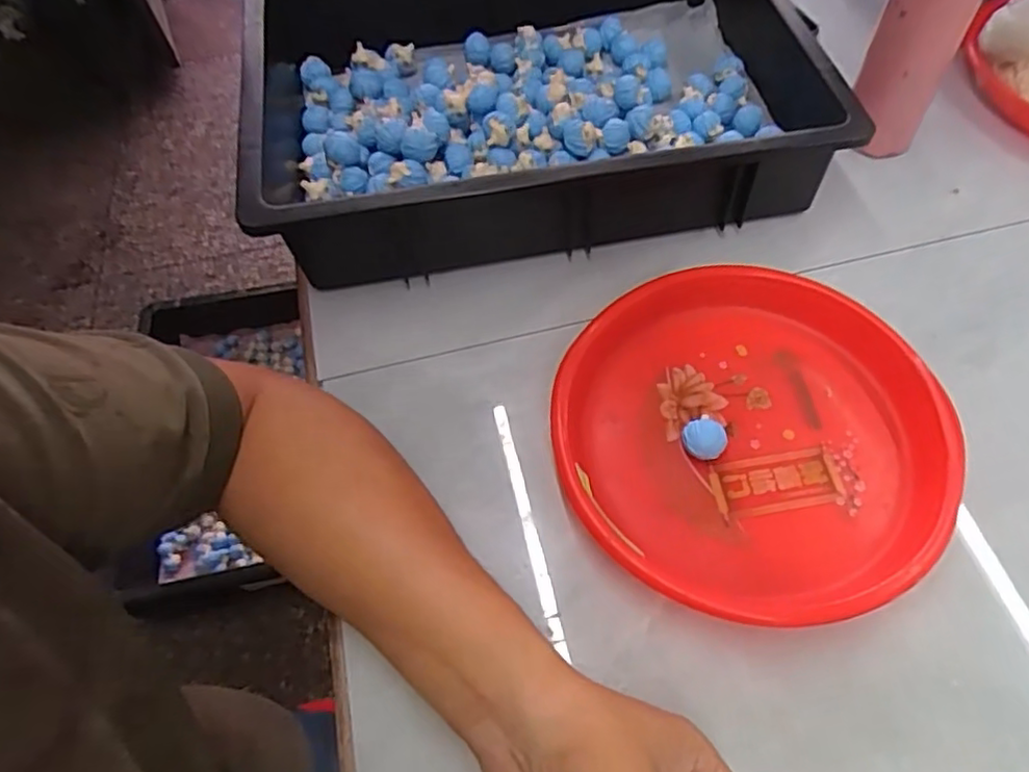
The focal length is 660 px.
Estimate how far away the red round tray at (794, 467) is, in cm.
44.4
